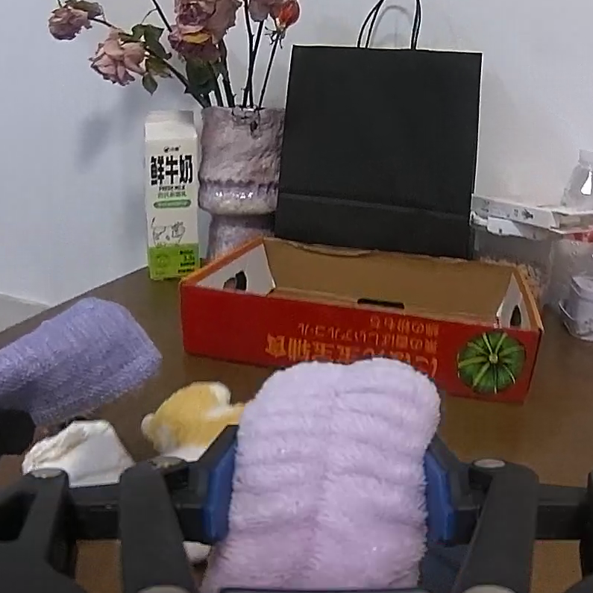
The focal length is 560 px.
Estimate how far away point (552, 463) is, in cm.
37.9
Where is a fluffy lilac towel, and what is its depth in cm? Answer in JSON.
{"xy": [329, 500], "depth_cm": 10.7}
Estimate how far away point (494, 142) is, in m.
0.730
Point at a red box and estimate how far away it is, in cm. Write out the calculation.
Position in the image: (275, 302)
Endpoints: (180, 295), (540, 337)
Apparent size = √((540 - 180)² + (337 - 295)²) = 362 px
True size ≈ 32.4 cm
Distance = focal length · true size / apparent size = 560 · 32.4 / 362 = 50.1 cm
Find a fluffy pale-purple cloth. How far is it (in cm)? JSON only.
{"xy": [80, 359], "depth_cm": 23.1}
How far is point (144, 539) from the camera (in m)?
0.070
